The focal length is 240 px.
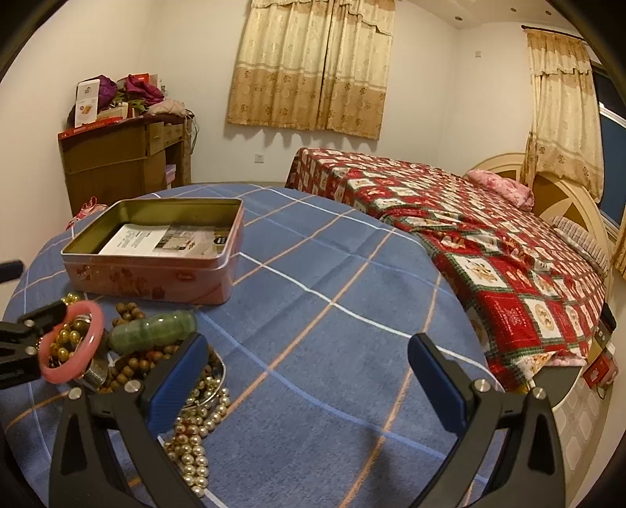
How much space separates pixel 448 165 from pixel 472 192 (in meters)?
1.507

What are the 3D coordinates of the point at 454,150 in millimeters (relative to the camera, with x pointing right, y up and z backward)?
(1737, 1352, -2152)

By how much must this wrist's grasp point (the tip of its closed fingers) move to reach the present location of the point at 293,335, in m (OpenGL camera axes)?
(-0.011, -0.019, -0.057)

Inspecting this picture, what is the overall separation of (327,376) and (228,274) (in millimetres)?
119

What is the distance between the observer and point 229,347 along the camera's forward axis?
0.168m

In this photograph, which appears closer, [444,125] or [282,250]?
[282,250]

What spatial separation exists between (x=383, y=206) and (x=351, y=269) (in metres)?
0.334

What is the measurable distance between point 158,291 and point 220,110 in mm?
2241

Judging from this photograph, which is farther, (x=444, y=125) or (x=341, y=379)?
(x=444, y=125)

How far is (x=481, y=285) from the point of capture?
0.942ft

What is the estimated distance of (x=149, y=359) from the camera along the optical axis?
4.47 inches

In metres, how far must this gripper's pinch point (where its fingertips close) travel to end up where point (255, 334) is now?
0.070

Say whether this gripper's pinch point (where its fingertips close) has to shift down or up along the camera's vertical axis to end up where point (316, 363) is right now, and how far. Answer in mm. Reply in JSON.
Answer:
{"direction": "down", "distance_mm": 35}

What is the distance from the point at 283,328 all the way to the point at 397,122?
273.1 cm

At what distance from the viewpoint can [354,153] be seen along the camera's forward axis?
137.2 centimetres

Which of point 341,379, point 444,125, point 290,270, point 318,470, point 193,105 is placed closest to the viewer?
point 318,470

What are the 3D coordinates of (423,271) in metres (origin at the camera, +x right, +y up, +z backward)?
(0.146, -0.006, -0.270)

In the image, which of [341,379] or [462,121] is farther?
[462,121]

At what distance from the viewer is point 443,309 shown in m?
0.215

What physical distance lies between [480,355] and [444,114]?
10.310 ft

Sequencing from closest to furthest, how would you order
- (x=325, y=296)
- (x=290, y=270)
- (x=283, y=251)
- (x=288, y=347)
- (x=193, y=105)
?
(x=288, y=347)
(x=325, y=296)
(x=290, y=270)
(x=283, y=251)
(x=193, y=105)

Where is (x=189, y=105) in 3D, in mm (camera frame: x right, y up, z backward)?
(-1058, 1473, -1643)

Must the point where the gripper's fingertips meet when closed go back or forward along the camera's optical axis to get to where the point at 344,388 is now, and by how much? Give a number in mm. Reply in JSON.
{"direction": "forward", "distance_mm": 21}

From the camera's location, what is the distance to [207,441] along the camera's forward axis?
0.343 feet

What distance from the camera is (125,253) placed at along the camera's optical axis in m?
0.242

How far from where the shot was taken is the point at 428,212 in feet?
1.599

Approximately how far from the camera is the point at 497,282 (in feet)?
0.957
